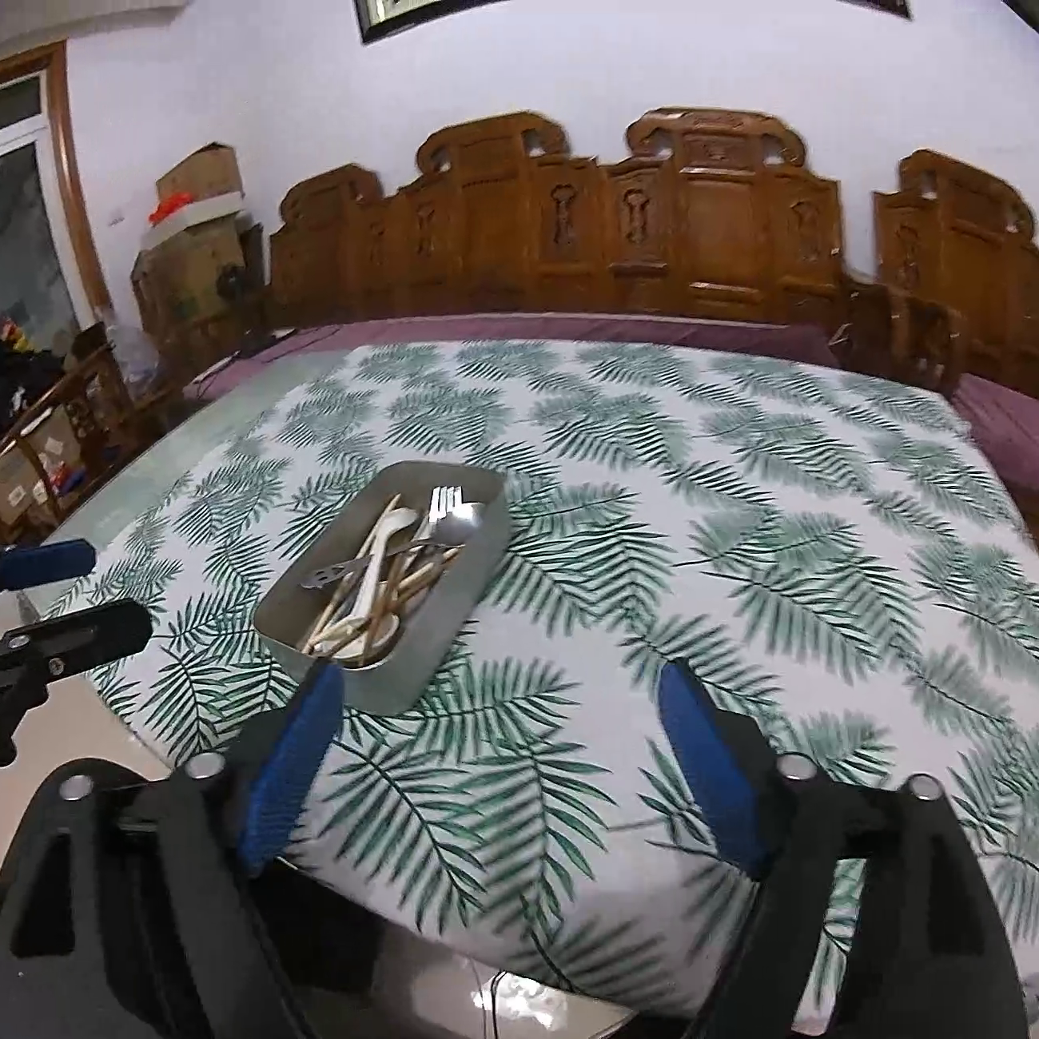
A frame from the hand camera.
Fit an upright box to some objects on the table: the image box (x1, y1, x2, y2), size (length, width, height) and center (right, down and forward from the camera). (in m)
- gray rectangular container: [253, 461, 511, 715]; [0.224, 0.143, 0.048]; [-0.096, 0.040, 0.362] m

